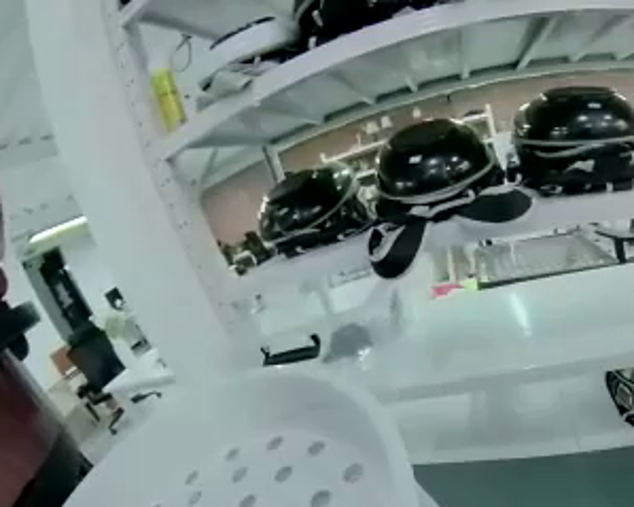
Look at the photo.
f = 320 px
Operator: distance camera the spot at pixel column 389, row 68
[a] 56.3 cm [b] 197.7 cm [c] 85.6 cm [d] 130.1 cm
Robot: [c]
Operator: How far from the camera would you say the spot at pixel column 291, row 342 is?
[a] 170.0 cm [b] 78.2 cm
Robot: [b]
Operator: Work out whether the spot at pixel column 567, row 469 or the spot at pixel column 363, row 130 is the more distant one.
[a] the spot at pixel column 363, row 130 [b] the spot at pixel column 567, row 469
Robot: [a]
Operator: how far away is the spot at pixel column 599, row 121 from the camera in this shot
[a] 27.0 cm [b] 54.7 cm
Robot: [b]
Operator: The spot at pixel column 524, row 141 or the spot at pixel column 529, row 401, farther from camera?
[a] the spot at pixel column 529, row 401 [b] the spot at pixel column 524, row 141
Robot: [a]
Operator: In the actual world, the spot at pixel column 363, row 130 is how far from the spot at pixel column 389, row 68?
[a] 509.3 cm [b] 1057.4 cm
Robot: [a]
Operator: How far from the spot at pixel column 599, row 121 is the spot at pixel column 567, row 469?
[a] 46.7 cm [b] 23.3 cm [c] 93.5 cm [d] 11.7 cm
Robot: [c]
